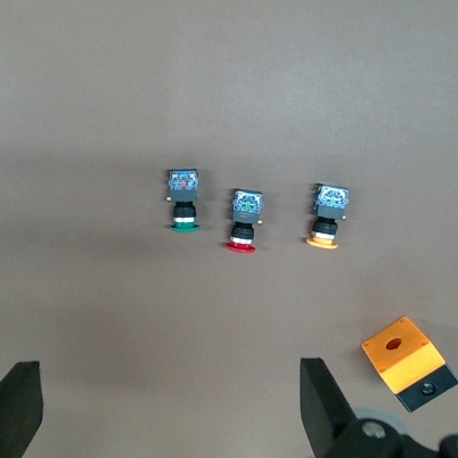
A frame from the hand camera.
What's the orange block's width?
About 7.3 cm

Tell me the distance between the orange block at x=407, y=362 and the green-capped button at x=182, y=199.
About 32.8 cm

